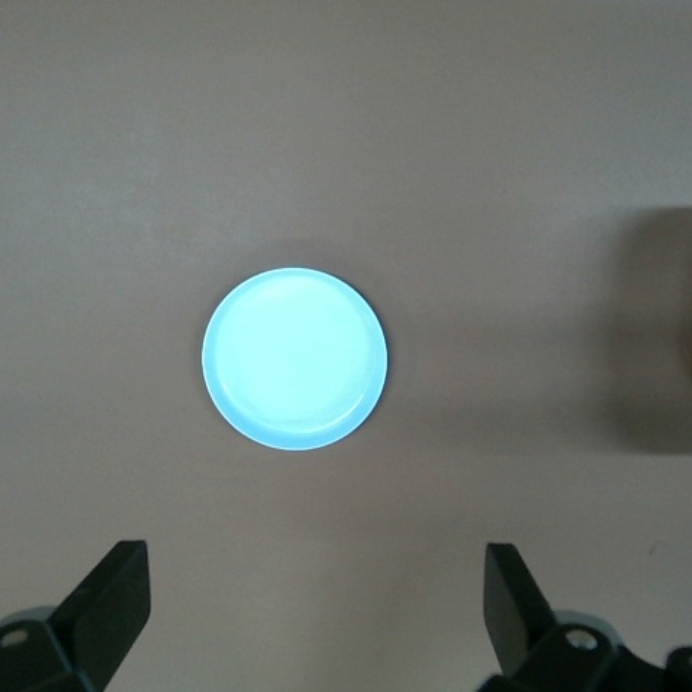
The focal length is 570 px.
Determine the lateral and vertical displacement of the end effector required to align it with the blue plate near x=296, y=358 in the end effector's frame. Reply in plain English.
48 mm to the left and 26 mm up.
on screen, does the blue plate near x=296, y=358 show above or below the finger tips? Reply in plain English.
The blue plate near x=296, y=358 appears above the finger tips in the picture.
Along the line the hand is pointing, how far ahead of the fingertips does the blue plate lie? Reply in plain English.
About 430 mm along the axis.
